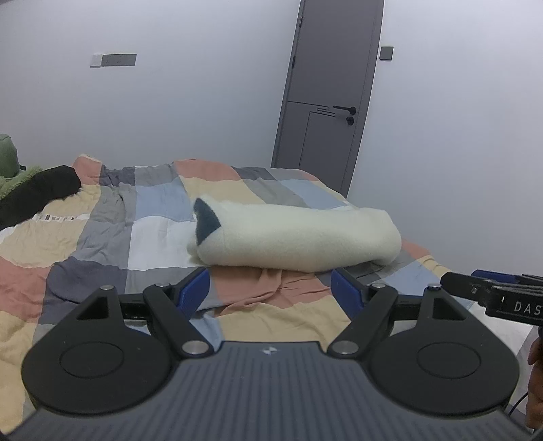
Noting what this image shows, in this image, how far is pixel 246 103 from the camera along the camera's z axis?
1875 millimetres

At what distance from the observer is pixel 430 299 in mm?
80

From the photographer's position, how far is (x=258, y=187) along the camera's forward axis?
34.76 inches

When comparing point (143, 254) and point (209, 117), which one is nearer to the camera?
point (143, 254)

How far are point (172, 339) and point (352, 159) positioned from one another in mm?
1415

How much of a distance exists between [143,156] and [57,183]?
4.013 feet

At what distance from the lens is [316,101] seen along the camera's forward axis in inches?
63.14

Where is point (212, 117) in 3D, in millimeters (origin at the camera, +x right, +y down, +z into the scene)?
(-465, -754, 1807)

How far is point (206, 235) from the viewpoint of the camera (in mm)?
419

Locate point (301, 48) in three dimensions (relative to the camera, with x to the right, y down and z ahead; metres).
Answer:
(0.229, -1.332, 1.688)

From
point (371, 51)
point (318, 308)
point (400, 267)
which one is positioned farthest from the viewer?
point (371, 51)

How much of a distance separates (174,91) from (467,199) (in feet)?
6.208

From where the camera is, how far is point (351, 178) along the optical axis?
4.458 feet

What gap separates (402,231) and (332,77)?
1.056 meters

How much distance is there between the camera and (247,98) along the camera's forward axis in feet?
6.091

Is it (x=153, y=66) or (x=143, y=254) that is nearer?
(x=143, y=254)

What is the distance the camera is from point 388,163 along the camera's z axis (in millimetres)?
1118

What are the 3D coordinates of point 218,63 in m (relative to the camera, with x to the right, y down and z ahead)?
(-0.409, -1.149, 1.639)

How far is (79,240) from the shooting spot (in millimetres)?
432

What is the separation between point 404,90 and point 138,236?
47.79 inches

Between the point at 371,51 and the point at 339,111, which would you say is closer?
the point at 371,51

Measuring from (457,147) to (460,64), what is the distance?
370 millimetres

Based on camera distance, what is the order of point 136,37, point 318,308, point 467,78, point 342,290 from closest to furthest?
point 342,290 → point 318,308 → point 467,78 → point 136,37
